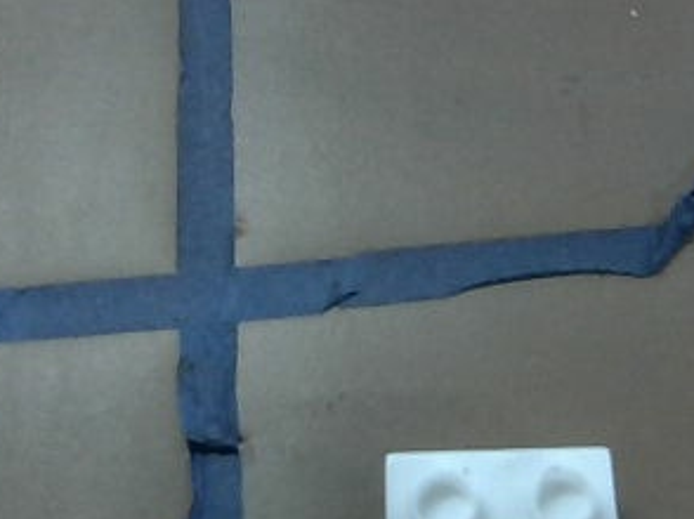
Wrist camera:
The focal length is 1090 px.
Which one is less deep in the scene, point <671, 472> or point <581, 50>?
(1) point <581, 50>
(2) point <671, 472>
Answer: (2)
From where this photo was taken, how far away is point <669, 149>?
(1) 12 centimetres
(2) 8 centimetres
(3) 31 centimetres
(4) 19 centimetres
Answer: (4)
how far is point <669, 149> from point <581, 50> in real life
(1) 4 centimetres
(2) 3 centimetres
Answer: (2)
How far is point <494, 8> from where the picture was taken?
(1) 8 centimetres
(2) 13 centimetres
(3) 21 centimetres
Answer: (3)
